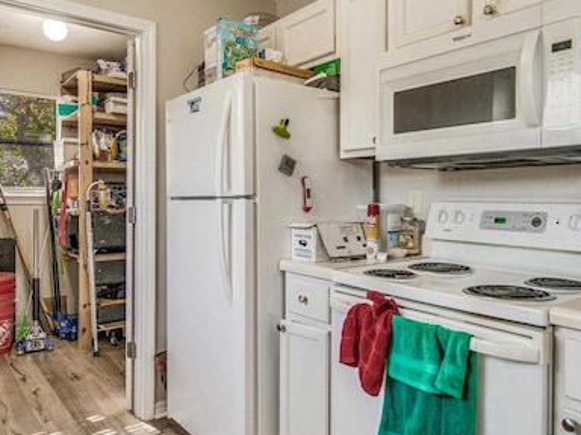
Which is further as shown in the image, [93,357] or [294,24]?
[93,357]

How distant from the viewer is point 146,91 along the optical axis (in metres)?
2.67

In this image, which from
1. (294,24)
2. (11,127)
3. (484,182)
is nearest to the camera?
(484,182)

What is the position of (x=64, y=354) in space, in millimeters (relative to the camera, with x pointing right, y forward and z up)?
(-1714, 3756, -1037)

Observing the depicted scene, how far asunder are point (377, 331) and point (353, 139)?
94 centimetres

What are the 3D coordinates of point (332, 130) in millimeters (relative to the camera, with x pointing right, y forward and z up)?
(199, 2209, 411)

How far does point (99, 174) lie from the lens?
4.04 meters

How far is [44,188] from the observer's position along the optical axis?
4601 mm

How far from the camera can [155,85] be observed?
2696 mm

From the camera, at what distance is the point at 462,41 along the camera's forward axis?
5.19 ft

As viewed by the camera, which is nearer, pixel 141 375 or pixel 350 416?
pixel 350 416

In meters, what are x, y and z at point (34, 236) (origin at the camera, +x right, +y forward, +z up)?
(-2.35, 4.51, -0.17)

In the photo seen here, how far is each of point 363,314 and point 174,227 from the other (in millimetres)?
1289

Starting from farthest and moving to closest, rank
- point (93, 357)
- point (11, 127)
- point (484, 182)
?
point (11, 127), point (93, 357), point (484, 182)

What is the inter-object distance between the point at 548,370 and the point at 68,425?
244 cm

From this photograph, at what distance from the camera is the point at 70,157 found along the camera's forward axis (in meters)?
4.21

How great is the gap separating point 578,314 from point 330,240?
1082mm

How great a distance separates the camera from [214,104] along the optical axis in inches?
83.0

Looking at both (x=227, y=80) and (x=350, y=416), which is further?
(x=227, y=80)

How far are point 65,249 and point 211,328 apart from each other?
8.63 ft

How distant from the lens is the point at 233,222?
6.61 feet

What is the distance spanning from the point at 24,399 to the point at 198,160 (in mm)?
1902

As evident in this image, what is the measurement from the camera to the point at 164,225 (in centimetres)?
273
